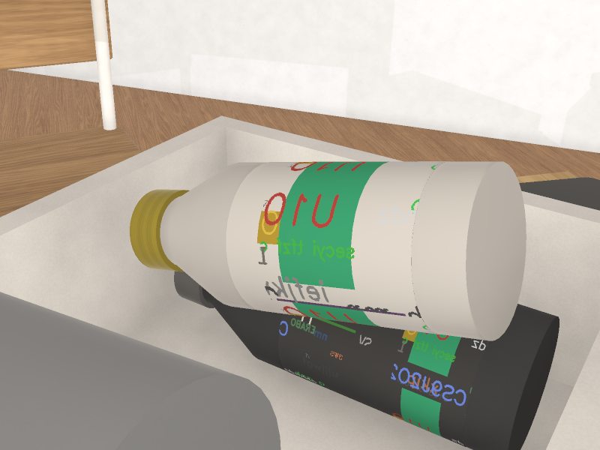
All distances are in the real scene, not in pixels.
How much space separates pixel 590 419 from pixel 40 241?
185 millimetres

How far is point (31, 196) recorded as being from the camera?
4.422ft

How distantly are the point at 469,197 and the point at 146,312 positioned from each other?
0.588 feet

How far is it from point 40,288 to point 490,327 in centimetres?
15.8

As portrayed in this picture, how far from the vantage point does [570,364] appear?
0.965 feet

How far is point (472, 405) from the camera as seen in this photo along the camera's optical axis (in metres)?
0.238

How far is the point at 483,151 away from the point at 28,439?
9.201ft

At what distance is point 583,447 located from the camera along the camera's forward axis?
0.552 ft

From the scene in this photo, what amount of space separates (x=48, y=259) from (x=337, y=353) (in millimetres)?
108

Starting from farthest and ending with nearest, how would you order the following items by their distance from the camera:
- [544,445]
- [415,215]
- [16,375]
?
[544,445] → [415,215] → [16,375]

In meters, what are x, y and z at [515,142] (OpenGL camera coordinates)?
(0.837, 0.319, -2.905)

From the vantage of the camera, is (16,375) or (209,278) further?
(209,278)

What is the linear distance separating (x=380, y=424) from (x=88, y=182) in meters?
0.142

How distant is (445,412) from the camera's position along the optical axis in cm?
24.5

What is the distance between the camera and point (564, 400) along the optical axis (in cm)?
29.0

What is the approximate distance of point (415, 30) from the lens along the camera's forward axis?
2.857m

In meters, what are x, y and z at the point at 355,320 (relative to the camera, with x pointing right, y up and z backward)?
(0.016, -0.028, -0.223)

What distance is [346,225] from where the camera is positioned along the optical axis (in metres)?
0.208

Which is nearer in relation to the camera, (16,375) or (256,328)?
(16,375)

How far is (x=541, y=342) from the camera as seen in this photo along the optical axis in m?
0.237

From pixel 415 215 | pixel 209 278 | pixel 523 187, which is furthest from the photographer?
pixel 523 187

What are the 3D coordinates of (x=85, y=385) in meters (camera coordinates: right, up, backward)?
(-0.038, -0.028, -0.133)
